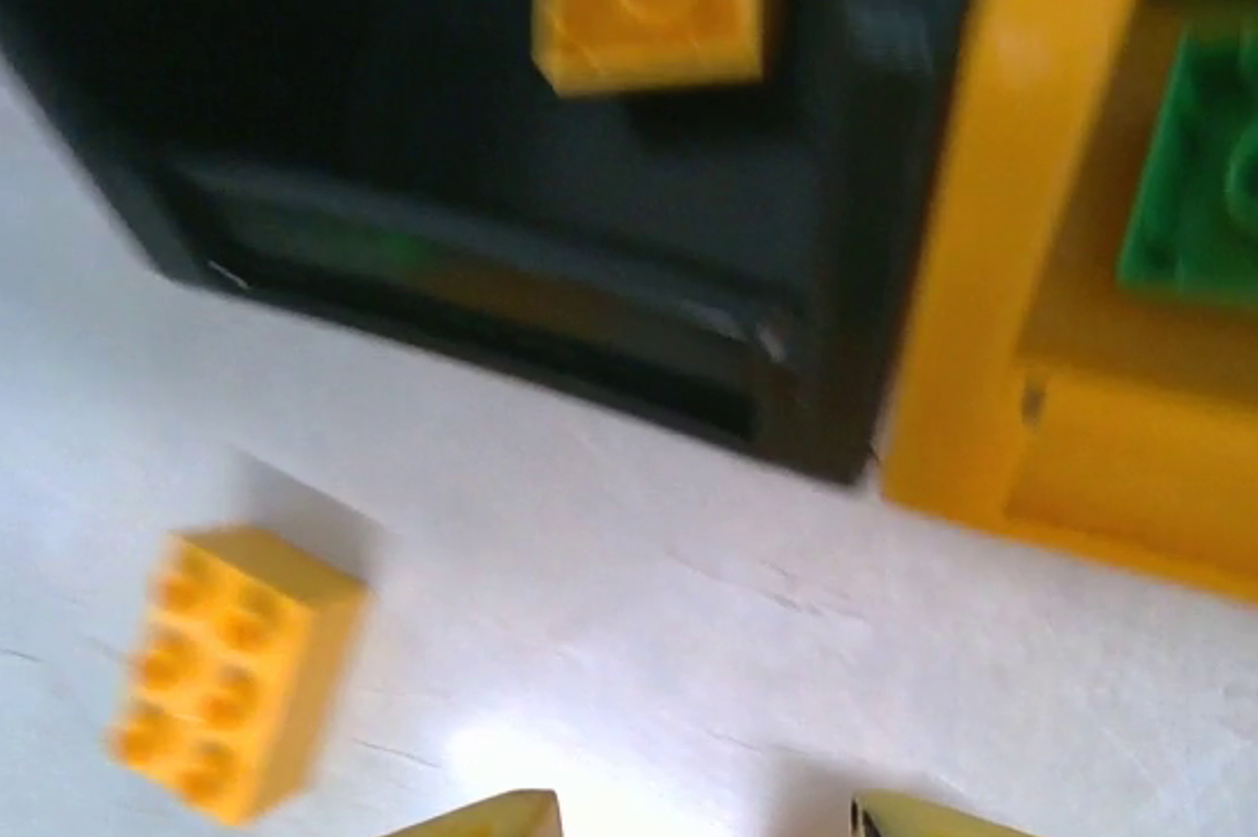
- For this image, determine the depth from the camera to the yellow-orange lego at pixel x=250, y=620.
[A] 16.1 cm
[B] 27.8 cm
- A
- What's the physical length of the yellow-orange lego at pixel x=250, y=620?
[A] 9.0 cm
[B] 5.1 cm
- B
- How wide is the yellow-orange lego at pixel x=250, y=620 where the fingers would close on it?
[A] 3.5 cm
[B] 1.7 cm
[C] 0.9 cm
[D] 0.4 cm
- A
